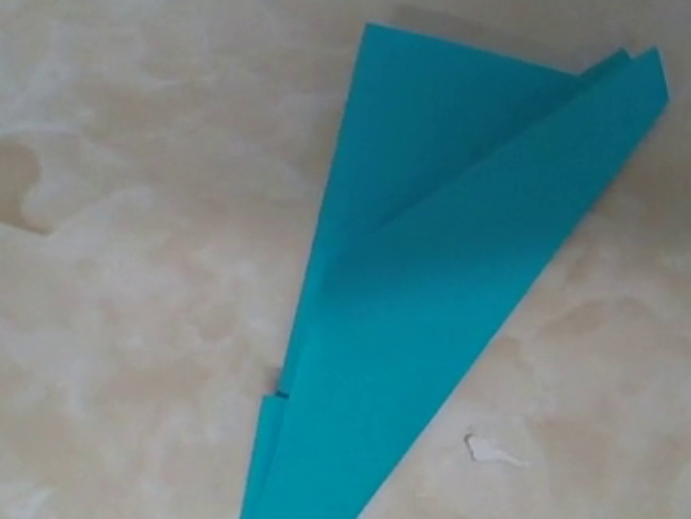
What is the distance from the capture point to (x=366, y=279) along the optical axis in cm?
19.7

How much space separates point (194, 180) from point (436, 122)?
6.8 cm

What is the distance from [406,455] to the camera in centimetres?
19.9

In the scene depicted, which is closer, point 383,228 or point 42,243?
point 383,228

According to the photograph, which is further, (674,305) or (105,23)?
(105,23)

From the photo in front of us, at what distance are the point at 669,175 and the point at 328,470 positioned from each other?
0.120 metres

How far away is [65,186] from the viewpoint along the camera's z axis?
217mm

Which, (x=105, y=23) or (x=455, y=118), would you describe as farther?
(x=105, y=23)

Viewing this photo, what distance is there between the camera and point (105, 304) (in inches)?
8.45

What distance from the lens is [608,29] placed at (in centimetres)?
19.2

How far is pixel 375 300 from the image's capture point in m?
0.197

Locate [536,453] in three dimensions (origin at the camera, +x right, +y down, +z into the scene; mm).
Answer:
(51, 52, 193)

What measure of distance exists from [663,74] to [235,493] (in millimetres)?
160

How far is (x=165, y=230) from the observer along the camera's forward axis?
0.212 meters

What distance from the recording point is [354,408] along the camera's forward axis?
7.85 inches

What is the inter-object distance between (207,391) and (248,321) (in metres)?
0.023

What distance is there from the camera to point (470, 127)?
0.638 feet

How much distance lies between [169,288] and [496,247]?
0.298ft

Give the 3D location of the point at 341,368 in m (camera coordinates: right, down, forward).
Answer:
(-0.001, 0.029, 0.200)

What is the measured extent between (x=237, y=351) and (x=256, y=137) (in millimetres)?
59

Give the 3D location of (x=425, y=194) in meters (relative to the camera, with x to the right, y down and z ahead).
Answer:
(0.021, -0.017, 0.196)
